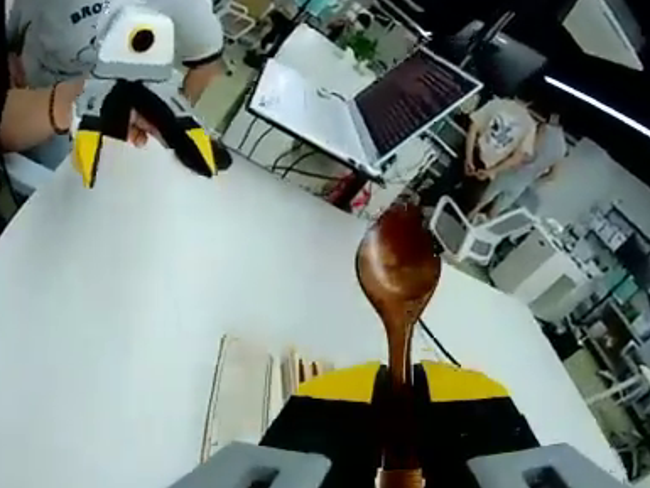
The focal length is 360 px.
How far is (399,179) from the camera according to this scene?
1.918 meters

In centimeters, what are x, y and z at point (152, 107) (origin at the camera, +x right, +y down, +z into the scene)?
(-17.0, -12.1, 29.4)

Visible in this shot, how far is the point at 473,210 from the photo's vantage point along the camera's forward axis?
2554mm

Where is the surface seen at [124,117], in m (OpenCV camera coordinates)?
(-0.210, -0.116, 0.303)

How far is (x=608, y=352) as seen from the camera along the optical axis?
3.352 metres

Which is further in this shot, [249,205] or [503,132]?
[503,132]

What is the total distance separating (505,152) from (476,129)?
0.292 metres

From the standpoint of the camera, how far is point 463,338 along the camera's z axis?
63.0 cm

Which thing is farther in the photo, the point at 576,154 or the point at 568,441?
the point at 576,154

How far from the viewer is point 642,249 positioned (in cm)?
250.7

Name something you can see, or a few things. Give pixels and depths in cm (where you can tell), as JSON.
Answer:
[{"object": "brown wooden spoon", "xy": [399, 257]}, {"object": "pale cutlery case", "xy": [242, 399], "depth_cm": 30.8}, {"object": "grey shirt", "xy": [51, 0]}, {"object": "white table", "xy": [71, 338]}, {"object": "open laptop", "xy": [365, 102], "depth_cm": 78.9}]

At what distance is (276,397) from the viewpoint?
33.1 centimetres

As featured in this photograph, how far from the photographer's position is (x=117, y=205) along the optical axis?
1.214 feet

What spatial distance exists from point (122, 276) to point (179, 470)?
0.620 feet

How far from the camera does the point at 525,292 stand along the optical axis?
2.965 metres

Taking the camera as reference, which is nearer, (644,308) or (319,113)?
(319,113)

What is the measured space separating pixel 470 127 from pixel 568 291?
2.051 meters

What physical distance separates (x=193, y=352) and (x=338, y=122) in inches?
21.72
